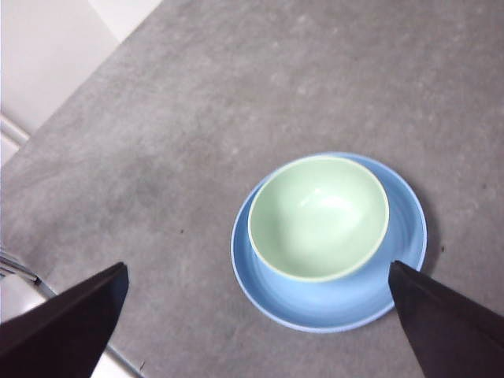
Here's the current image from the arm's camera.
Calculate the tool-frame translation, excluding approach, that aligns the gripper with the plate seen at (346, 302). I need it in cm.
right by 8.4 centimeters / down by 15.4 centimeters
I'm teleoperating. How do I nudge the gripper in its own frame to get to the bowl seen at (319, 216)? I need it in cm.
right by 6.8 centimeters / down by 10.3 centimeters / forward by 25.6 centimeters
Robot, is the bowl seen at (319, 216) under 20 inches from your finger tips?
yes
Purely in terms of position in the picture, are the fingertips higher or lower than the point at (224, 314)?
higher
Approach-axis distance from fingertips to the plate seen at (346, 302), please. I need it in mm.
174 millimeters
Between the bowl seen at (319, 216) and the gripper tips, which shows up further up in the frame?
the bowl seen at (319, 216)
